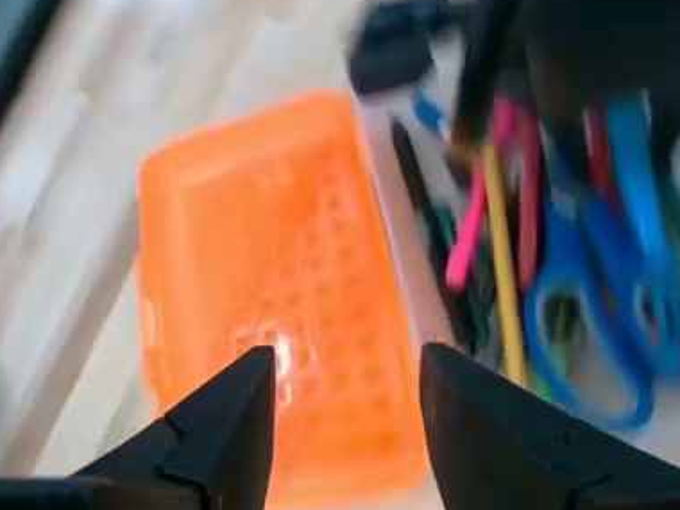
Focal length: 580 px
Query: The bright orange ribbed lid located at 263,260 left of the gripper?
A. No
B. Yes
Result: B.
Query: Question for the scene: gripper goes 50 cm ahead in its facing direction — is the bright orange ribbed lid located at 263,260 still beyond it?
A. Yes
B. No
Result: B.
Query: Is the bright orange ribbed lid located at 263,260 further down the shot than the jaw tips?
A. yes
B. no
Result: B.
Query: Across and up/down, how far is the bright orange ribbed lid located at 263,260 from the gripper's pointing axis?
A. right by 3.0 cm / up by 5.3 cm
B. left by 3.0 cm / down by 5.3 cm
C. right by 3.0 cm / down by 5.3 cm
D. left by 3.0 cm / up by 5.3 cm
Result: B.
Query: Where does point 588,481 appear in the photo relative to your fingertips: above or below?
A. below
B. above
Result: A.
